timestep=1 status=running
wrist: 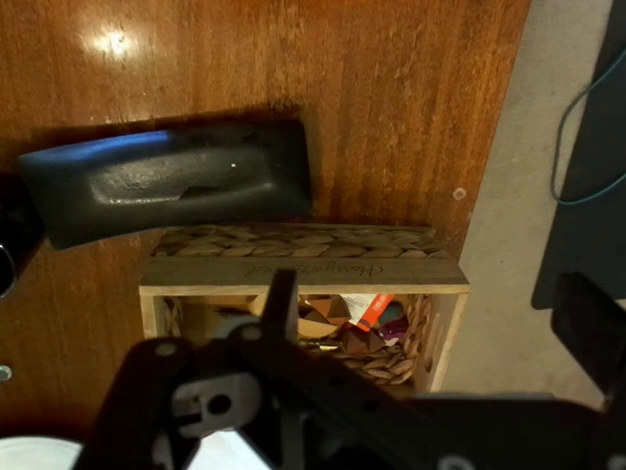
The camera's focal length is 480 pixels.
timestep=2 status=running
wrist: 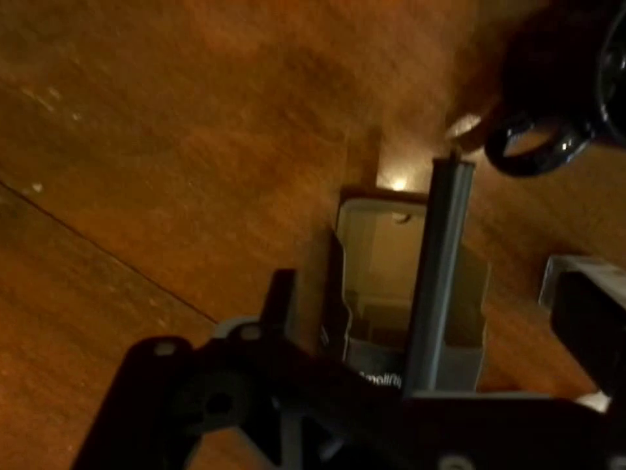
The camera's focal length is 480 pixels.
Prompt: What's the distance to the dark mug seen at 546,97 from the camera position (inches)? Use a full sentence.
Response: In this image, the depth of the dark mug seen at 546,97 is roughly 10.3 inches.

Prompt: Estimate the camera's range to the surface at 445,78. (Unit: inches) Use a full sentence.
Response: From where the picture was taken, the surface at 445,78 is about 12.0 inches away.

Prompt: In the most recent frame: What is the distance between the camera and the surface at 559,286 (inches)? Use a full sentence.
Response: The picture puts the surface at 559,286 at a depth of 6.0 inches.

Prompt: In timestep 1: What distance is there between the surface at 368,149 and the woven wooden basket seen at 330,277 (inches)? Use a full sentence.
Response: The woven wooden basket seen at 330,277 lies at a distance from the surface at 368,149 of about 5.7 inches.

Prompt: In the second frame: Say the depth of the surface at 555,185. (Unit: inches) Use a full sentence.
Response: Measured from the camera, the surface at 555,185 is 13.2 inches away.

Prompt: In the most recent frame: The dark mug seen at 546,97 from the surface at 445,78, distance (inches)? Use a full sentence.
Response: The actual distance between the dark mug seen at 546,97 and the surface at 445,78 is close to 2.6 inches.

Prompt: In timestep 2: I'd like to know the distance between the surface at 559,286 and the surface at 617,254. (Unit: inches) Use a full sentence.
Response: The distance from the surface at 559,286 to the surface at 617,254 is 9.9 inches.

